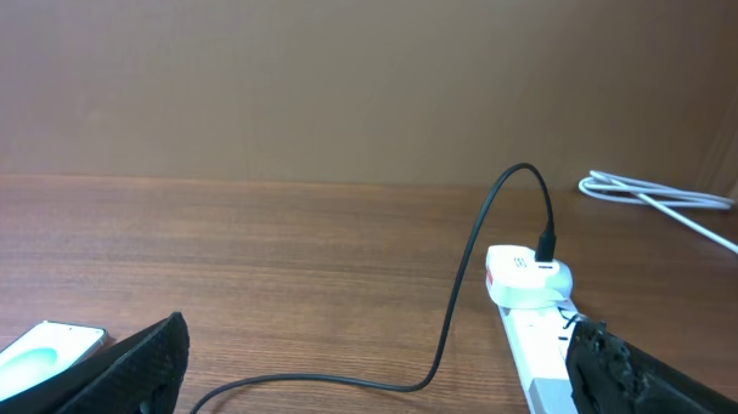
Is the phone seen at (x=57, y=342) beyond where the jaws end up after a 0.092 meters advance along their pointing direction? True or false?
True
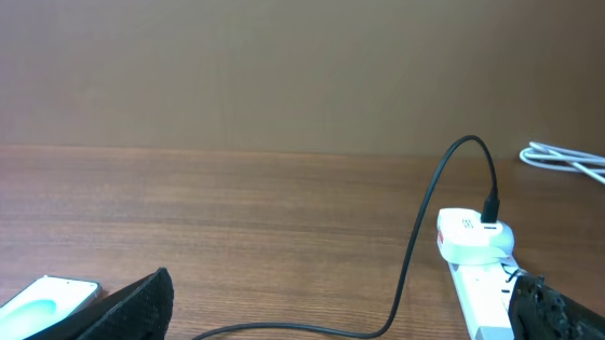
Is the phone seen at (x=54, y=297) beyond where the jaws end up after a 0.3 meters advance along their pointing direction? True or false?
False
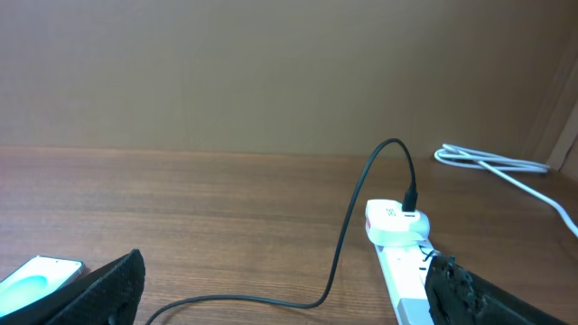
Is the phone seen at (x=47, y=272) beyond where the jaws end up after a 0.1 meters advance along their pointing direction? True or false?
True
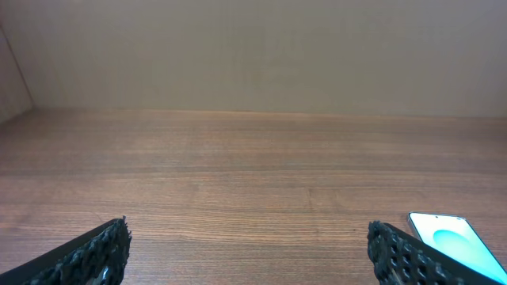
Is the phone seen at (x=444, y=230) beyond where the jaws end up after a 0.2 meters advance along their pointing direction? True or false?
False
